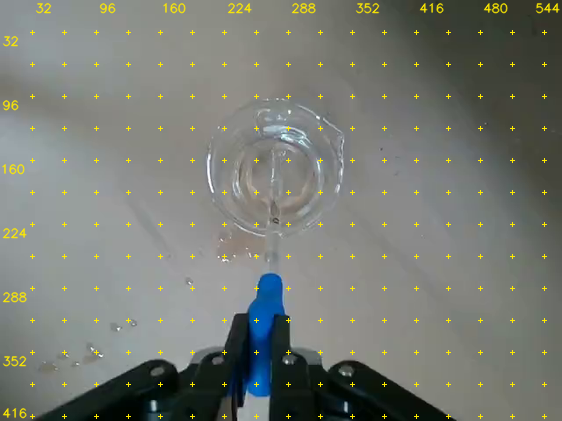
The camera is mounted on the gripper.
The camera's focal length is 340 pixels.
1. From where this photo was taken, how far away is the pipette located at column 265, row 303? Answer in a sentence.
The depth is 153 mm.
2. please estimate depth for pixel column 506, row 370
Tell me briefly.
Close to 349 mm.
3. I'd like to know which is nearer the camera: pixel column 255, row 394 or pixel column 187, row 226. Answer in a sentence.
The closer one is pixel column 255, row 394.
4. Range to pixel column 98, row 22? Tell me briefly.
Roughly 339 mm.
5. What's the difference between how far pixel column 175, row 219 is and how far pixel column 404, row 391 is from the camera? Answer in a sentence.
It's 253 mm farther away.
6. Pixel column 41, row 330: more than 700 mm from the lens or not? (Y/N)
N.
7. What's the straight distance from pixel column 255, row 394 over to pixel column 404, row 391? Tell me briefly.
Close to 63 mm.
